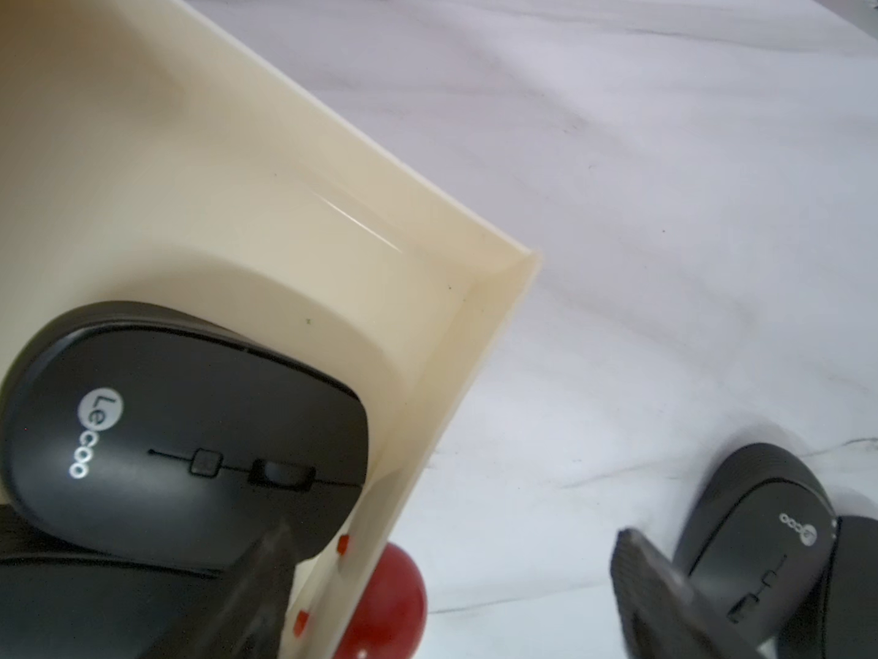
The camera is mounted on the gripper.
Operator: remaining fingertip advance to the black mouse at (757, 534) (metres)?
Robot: 0.075 m
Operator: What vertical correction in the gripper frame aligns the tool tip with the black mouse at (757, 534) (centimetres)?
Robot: 8.8 cm down
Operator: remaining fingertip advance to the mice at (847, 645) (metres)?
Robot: 0.053 m
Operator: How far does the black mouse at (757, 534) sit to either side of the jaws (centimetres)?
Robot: 14.8 cm to the right
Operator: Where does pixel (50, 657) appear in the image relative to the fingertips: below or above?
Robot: below
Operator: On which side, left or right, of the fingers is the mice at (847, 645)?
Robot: right
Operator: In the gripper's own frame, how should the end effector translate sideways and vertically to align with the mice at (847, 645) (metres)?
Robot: 0.191 m to the right, 0.132 m down
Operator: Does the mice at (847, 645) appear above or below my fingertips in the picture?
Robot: below
